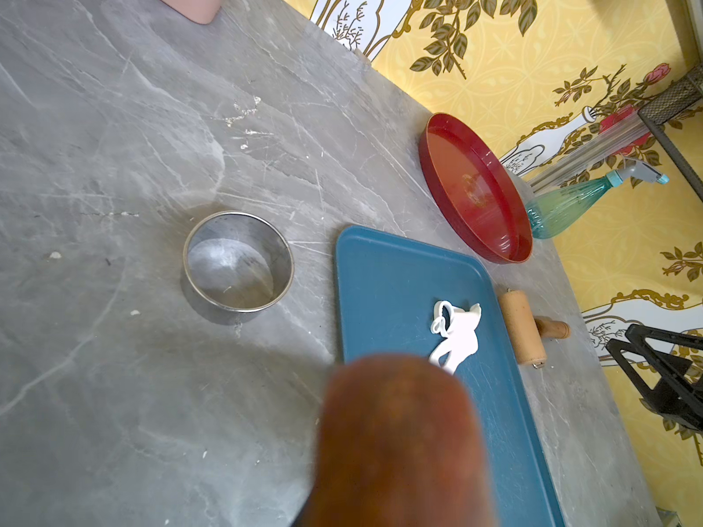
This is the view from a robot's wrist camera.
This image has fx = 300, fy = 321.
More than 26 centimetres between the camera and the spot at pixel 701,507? Yes.
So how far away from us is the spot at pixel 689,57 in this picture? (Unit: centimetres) Approx. 53.2 centimetres.
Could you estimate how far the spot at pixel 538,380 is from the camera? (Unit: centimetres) Approx. 42.3 centimetres.
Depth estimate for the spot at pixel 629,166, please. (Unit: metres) Approx. 0.502 metres.
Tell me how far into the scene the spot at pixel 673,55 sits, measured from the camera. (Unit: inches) Approx. 20.9 inches.
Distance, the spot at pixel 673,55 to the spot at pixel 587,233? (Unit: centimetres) Approx. 37.6 centimetres.
